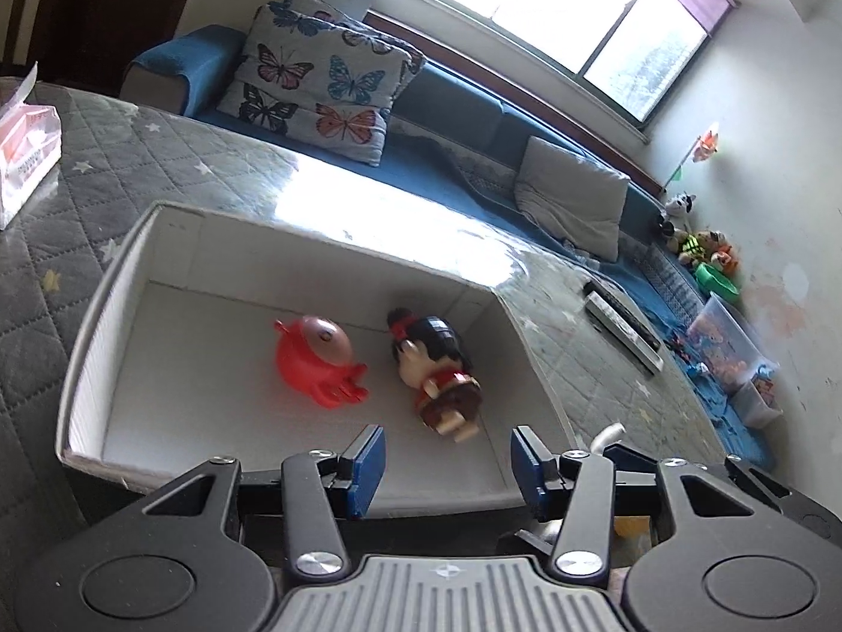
the on-screen vertical direction for getting the dark-haired doll to the grey pillow at column 574, row 197 is up
For the cardboard box at column 175, row 381 versus the grey pillow at column 574, row 197 in the camera frame, the vertical direction is down.
If the dark-haired doll were picked up and set down at the grey pillow at column 574, row 197, it would have traveled across the image to the right.
